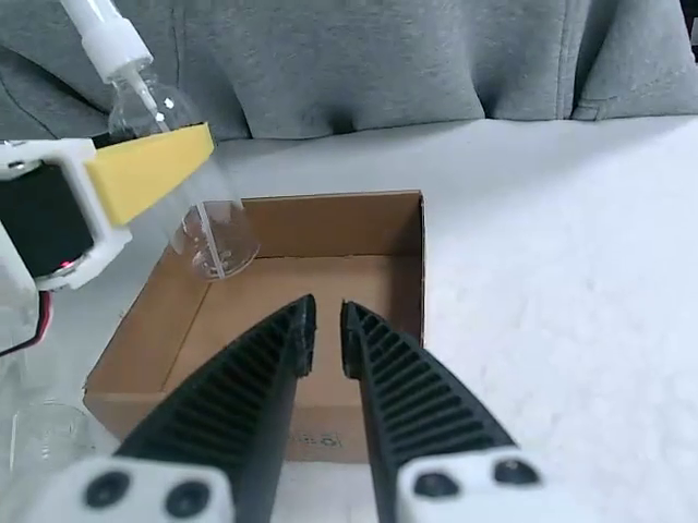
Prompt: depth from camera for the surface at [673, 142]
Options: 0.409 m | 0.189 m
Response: 0.409 m

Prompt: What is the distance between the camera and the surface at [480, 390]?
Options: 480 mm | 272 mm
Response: 272 mm

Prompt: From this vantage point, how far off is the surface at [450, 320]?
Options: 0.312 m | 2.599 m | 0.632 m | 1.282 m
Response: 0.312 m

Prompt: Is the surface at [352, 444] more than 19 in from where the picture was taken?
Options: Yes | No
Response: No

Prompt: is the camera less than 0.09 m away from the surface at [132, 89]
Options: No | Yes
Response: No

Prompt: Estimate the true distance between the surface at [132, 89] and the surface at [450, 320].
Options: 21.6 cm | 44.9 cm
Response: 21.6 cm

